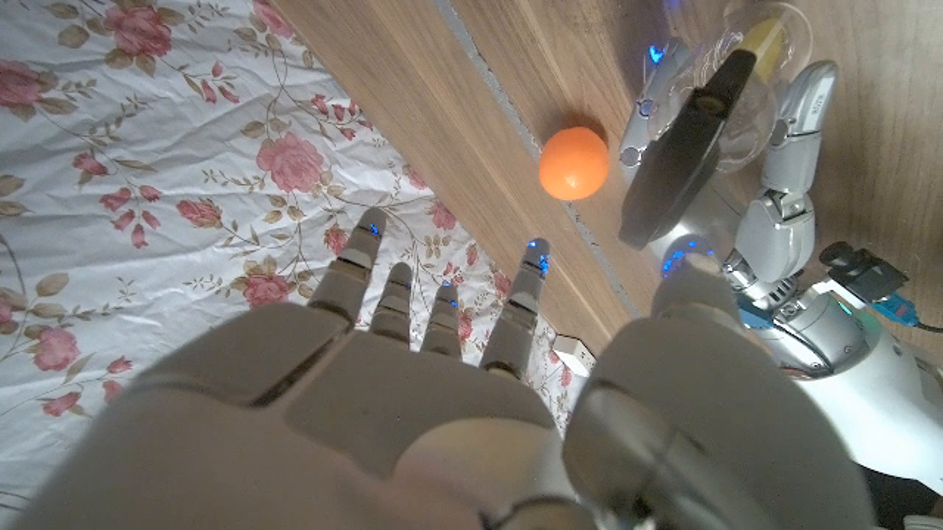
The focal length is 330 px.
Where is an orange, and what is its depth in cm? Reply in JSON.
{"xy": [575, 156], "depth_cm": 34.0}
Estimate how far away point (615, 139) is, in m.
0.360
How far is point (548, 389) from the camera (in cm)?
84.1
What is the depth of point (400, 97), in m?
0.472
